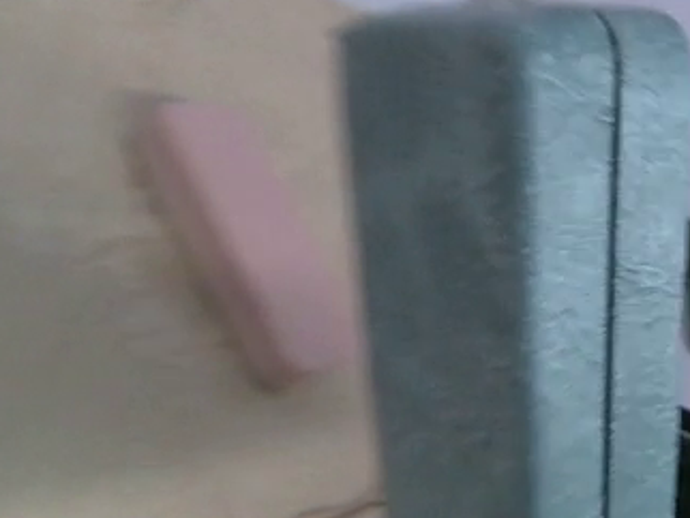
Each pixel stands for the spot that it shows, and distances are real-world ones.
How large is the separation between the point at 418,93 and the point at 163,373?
0.293 metres

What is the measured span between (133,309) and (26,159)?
3.28 inches

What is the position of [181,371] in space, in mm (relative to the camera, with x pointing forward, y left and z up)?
(418, 78, -55)

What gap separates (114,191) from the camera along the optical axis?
449 mm

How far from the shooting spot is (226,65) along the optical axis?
0.594 metres

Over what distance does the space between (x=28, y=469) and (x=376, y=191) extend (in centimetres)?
23.1

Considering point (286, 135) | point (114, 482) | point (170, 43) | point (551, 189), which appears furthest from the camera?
point (286, 135)

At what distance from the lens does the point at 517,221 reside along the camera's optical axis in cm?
12.4

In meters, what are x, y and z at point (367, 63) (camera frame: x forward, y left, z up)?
(0.159, -0.005, 0.036)

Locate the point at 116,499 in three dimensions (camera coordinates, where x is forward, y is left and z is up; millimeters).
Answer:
(354, 93, -99)

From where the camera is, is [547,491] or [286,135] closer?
[547,491]

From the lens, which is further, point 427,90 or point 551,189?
point 427,90

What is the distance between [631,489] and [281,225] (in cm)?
36.1

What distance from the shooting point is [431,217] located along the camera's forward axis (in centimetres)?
14.7

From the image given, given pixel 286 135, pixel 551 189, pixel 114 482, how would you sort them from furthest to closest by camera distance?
pixel 286 135, pixel 114 482, pixel 551 189

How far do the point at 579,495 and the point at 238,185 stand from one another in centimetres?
35.9

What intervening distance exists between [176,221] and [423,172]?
0.334 m

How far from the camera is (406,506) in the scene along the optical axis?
17.8 cm

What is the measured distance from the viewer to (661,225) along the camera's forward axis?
0.129m

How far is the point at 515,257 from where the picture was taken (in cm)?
12.6

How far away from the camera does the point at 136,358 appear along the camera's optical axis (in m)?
0.401

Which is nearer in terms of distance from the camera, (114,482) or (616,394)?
(616,394)

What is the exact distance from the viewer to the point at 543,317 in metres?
0.127
